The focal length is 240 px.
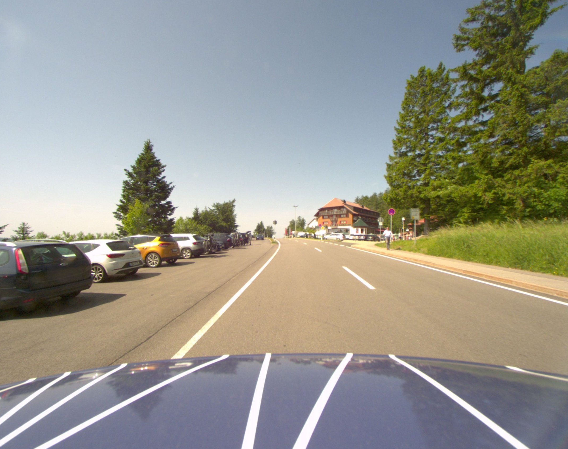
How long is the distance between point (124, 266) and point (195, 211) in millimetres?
44792

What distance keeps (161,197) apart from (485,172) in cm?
2893

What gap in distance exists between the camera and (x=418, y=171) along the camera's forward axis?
28.3 meters

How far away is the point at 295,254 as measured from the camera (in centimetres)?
1694

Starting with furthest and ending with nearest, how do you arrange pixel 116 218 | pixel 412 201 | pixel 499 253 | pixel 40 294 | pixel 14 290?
1. pixel 412 201
2. pixel 116 218
3. pixel 499 253
4. pixel 40 294
5. pixel 14 290

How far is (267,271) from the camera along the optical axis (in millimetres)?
10011

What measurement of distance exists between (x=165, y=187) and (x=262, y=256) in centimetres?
1453

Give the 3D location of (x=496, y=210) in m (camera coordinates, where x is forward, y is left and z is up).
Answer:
(21.33, -17.55, 1.08)

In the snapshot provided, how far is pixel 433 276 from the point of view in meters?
8.73

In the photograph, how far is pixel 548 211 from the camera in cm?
1654

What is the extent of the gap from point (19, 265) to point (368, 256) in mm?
15551

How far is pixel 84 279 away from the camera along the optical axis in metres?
5.23

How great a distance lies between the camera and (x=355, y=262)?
41.8 ft

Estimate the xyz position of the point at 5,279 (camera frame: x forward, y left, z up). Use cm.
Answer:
(404, 513, -101)

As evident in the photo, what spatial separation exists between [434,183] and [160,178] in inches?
1073

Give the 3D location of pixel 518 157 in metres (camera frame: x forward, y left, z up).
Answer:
(17.69, -15.87, 4.52)

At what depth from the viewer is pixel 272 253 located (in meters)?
18.0

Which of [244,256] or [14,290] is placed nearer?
[14,290]

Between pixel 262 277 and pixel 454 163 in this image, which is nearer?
pixel 262 277

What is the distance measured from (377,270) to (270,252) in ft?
34.8

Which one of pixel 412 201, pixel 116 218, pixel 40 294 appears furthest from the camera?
pixel 412 201

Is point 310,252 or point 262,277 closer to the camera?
point 262,277

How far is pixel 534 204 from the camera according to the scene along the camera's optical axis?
55.6ft
